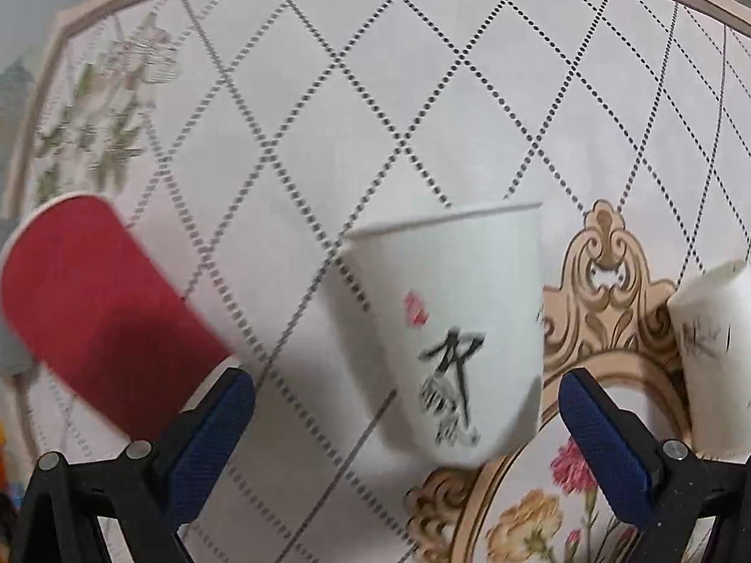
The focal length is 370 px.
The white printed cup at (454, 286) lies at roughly one hundred eight millimetres from the camera.
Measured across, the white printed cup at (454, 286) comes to fifty-four millimetres.
